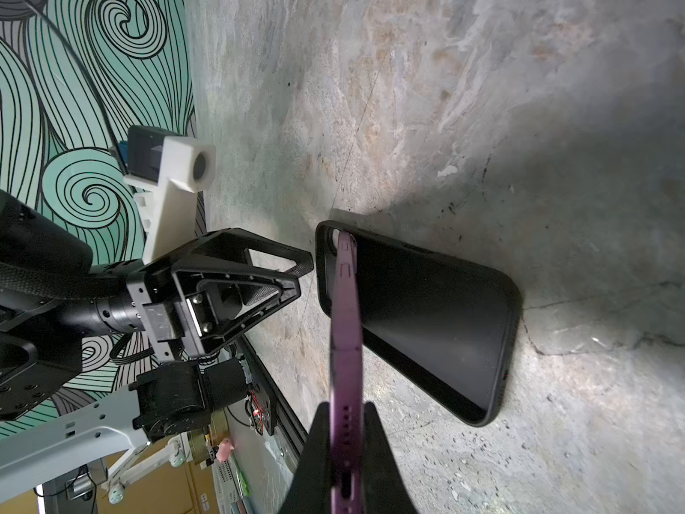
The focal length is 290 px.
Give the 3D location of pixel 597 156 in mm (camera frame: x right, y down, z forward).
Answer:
(84, -31, 94)

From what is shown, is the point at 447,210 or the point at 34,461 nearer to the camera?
the point at 447,210

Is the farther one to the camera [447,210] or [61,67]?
[61,67]

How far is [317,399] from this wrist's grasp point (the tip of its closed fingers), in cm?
22.3

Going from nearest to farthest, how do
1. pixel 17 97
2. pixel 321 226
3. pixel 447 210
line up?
pixel 447 210
pixel 321 226
pixel 17 97

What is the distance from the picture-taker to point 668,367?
3.48 inches

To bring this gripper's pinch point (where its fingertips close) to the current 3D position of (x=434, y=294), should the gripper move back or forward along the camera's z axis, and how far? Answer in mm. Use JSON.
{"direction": "forward", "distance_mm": 55}

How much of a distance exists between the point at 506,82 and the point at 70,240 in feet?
0.91

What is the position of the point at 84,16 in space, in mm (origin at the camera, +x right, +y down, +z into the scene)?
(-425, -371, 475)

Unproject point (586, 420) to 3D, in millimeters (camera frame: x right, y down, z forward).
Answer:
(92, 58, 108)

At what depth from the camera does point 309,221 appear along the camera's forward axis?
25.6cm

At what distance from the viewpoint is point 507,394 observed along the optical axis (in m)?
0.13

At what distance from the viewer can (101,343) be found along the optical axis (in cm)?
61.8

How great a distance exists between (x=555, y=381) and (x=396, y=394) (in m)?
0.10

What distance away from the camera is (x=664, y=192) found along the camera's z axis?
0.08 meters

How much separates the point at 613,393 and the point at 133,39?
750 millimetres

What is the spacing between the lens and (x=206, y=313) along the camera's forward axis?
0.20 metres

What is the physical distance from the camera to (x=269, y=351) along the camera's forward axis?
0.40 metres

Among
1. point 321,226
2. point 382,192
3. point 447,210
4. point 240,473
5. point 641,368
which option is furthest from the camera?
point 240,473

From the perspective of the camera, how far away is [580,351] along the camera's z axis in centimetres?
10.7

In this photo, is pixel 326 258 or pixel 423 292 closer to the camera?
pixel 423 292

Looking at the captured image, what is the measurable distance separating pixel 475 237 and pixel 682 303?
0.07 m

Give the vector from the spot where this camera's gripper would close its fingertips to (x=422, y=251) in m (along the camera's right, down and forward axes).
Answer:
(0.044, -0.052, 0.062)

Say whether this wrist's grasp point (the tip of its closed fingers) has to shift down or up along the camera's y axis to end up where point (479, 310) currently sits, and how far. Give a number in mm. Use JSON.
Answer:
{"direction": "up", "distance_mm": 27}

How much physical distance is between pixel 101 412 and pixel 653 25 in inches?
20.96

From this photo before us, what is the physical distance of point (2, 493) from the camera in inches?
12.36

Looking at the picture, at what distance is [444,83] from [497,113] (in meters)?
0.03
